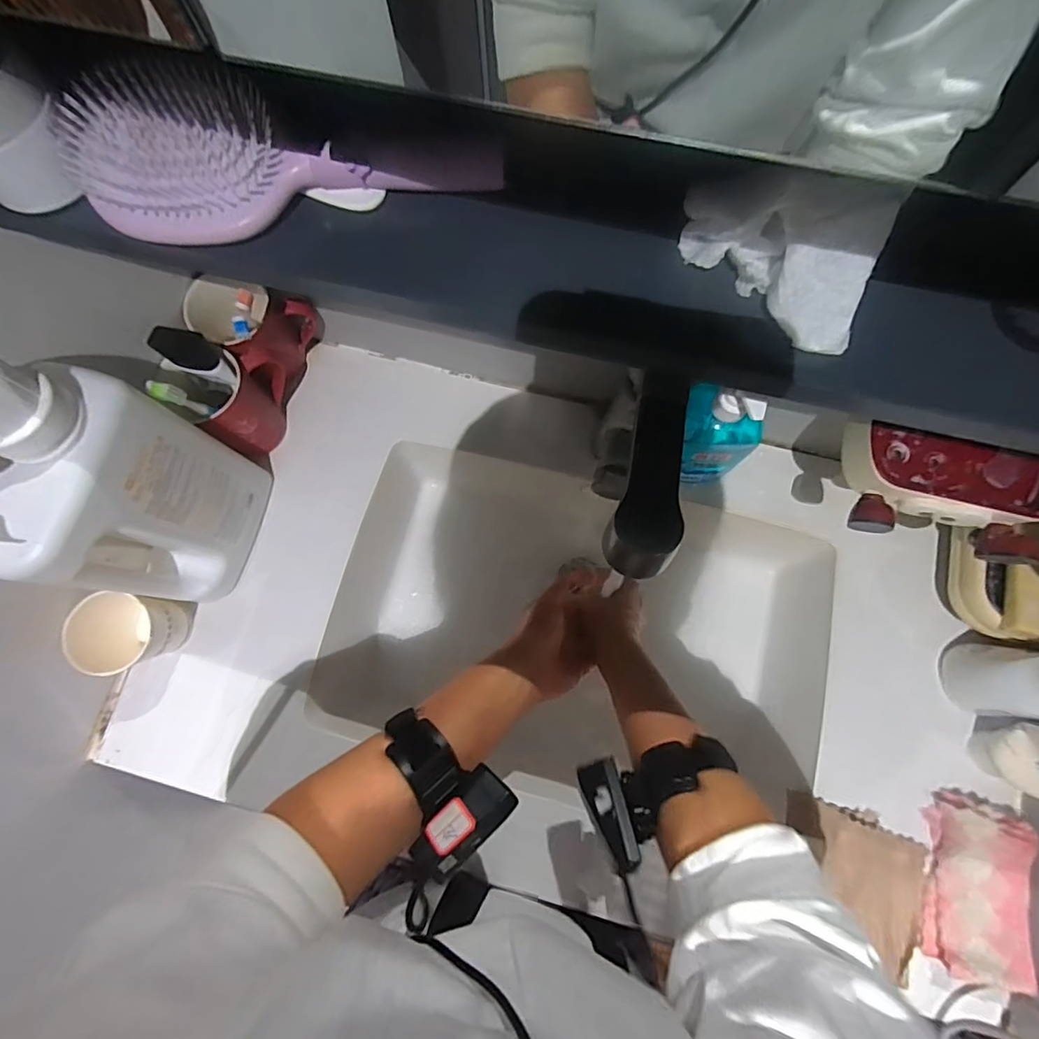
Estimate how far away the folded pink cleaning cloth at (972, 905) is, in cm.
47.7
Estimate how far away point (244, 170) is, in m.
0.252
